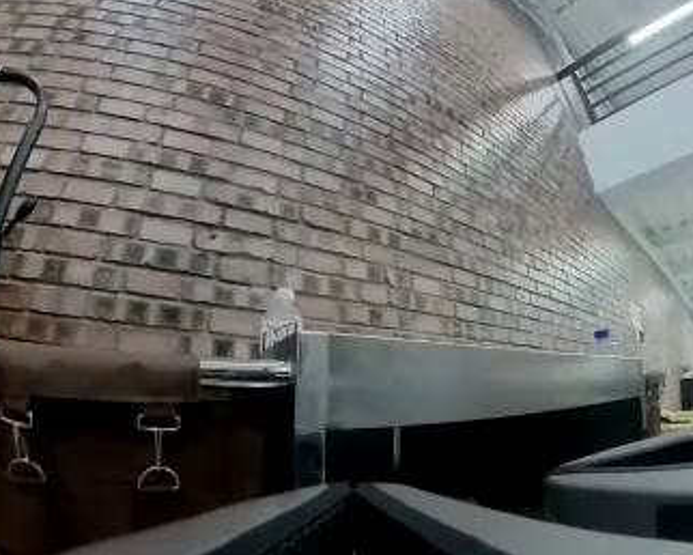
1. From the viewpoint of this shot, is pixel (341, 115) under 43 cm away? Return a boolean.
false
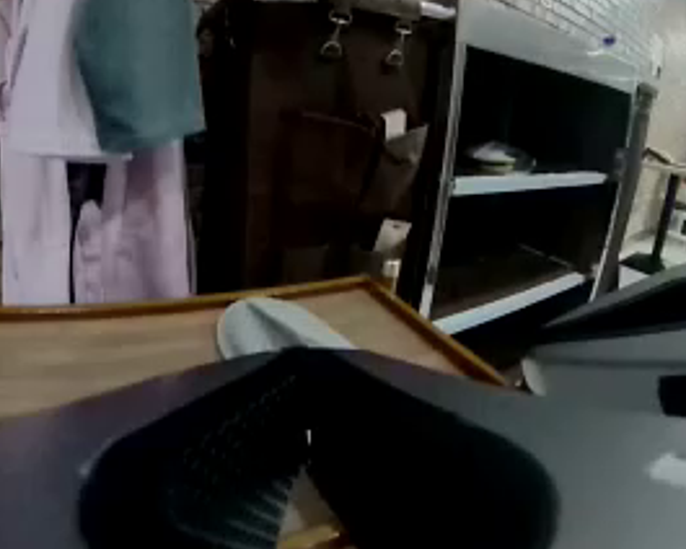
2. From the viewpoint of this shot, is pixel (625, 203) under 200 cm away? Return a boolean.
true
